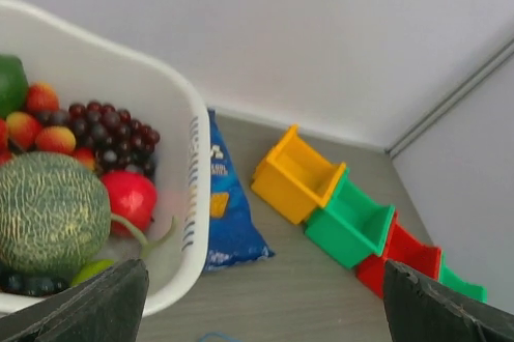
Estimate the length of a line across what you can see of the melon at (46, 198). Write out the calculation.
Actual size: about 11.4 cm
Endpoints: (38, 272), (51, 152)
Size in the image = sqrt((51 - 38)^2 + (272 - 152)^2) = 121 px
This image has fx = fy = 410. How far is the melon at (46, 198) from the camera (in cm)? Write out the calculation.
Distance = focal length * actual size / size in the image = 410 * 11.4 / 121 = 38.6 cm
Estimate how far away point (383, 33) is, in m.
0.750
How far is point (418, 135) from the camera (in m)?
1.024
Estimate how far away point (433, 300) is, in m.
0.102
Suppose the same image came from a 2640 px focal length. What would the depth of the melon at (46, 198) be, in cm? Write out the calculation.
Distance = focal length * actual size / size in the image = 2640 * 11.4 / 121 = 248.7 cm
